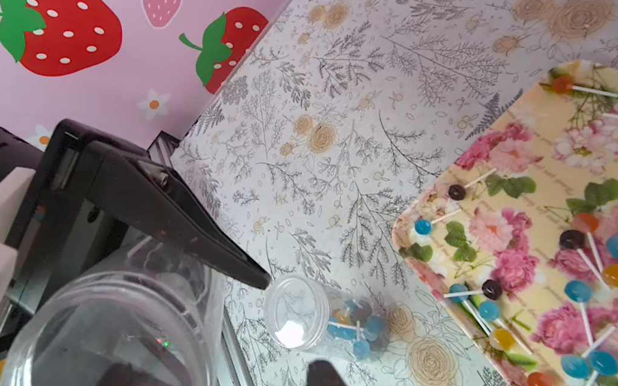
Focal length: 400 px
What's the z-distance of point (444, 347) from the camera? Its depth is about 392 millimeters.
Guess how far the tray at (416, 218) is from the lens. Roughly 431 millimeters from the viewpoint.
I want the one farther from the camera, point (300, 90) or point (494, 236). I think point (300, 90).
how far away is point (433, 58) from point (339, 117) roughly 121 millimeters
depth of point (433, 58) That's 485 millimeters.
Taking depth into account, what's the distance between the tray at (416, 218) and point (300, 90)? My estimate is 251 millimeters.
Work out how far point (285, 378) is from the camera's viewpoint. About 463 millimeters.
